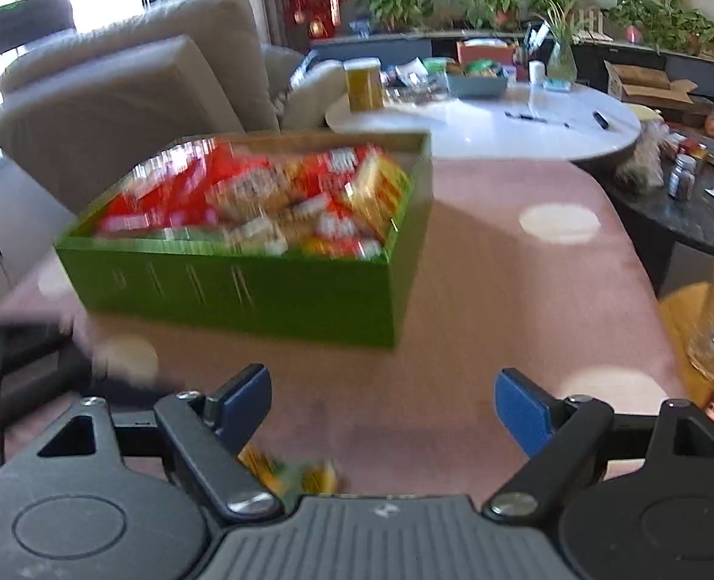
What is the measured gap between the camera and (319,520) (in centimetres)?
5.5

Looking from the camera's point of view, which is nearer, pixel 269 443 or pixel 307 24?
pixel 269 443

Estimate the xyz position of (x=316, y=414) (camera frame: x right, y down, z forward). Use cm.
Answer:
(-2.3, 6.8, 23.8)

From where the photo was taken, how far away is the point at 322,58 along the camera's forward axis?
221.5 centimetres

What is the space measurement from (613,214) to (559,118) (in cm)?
61.2

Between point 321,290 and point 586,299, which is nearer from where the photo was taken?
point 321,290

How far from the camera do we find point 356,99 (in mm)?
973

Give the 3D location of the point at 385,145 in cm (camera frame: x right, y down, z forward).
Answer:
(2.5, -13.0, 39.0)

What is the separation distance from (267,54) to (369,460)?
33.74 inches

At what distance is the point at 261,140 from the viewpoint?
41.6 cm

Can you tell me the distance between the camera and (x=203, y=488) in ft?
0.208

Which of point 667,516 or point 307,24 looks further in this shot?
point 307,24

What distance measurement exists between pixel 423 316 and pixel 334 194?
0.104 m

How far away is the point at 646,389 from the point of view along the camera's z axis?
0.689ft

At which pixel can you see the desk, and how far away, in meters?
[499, 287], 0.300 meters

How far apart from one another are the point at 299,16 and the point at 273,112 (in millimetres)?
1772

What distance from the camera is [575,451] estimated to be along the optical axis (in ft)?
0.225

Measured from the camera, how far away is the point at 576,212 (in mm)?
357
